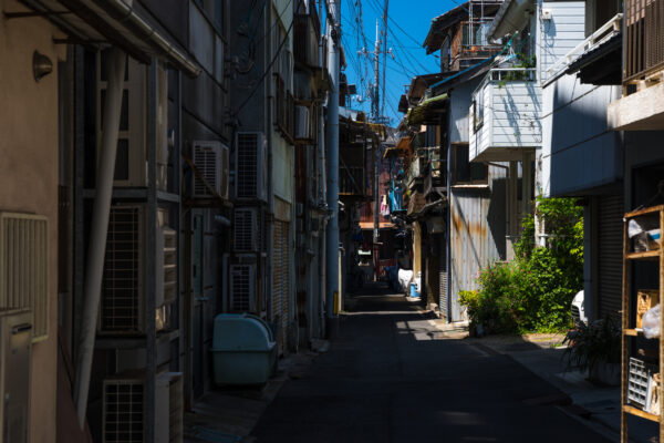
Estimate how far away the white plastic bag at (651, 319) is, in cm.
718.0
